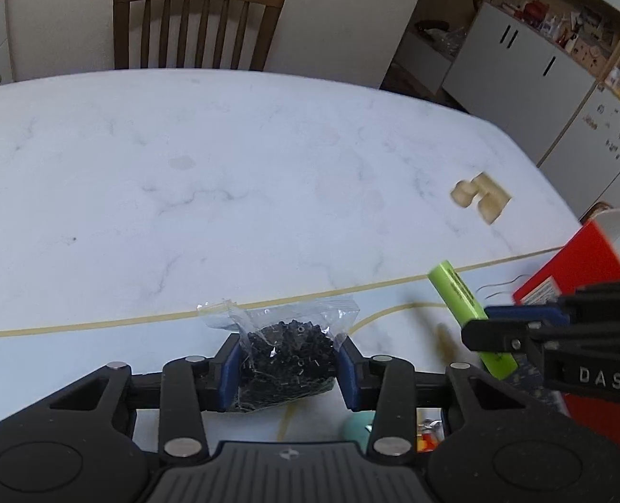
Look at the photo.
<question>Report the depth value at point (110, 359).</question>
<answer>The depth is 160 mm.</answer>
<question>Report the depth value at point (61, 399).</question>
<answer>The depth is 66 mm.</answer>
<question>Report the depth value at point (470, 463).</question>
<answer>The depth is 53 mm.</answer>
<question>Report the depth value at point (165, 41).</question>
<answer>The depth is 782 mm.</answer>
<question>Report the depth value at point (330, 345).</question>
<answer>The depth is 138 mm.</answer>
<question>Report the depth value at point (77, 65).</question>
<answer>The depth is 761 mm.</answer>
